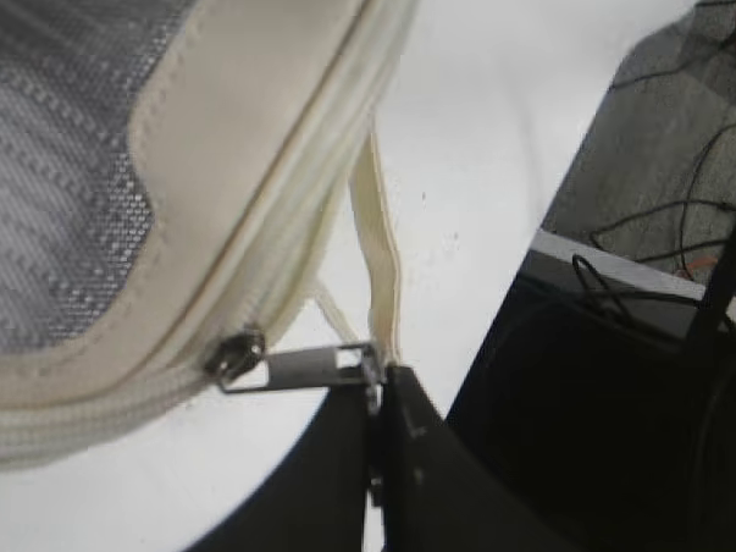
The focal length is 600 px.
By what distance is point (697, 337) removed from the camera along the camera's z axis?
50.7 cm

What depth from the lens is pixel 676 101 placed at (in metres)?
1.16

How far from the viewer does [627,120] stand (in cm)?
112.6

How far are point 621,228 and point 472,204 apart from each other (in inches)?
36.82

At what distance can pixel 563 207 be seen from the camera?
1.10 metres

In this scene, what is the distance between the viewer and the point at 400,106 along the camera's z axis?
0.29m

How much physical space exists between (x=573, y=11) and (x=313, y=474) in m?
0.31

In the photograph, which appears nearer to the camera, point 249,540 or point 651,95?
point 249,540

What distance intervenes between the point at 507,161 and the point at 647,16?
0.12 meters

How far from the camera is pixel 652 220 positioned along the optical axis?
3.797ft

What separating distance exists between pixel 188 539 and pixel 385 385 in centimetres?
22.0

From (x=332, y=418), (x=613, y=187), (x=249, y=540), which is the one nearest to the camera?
(x=249, y=540)

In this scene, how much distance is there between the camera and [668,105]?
1151 mm

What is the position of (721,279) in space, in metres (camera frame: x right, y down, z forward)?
(0.285, 0.002, 0.492)

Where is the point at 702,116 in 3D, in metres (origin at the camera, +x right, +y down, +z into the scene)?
(0.652, -0.311, 1.177)

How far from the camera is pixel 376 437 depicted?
0.11 metres

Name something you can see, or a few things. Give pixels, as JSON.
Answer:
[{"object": "zipper", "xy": [291, 368]}]

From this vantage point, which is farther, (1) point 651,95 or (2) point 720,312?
(1) point 651,95
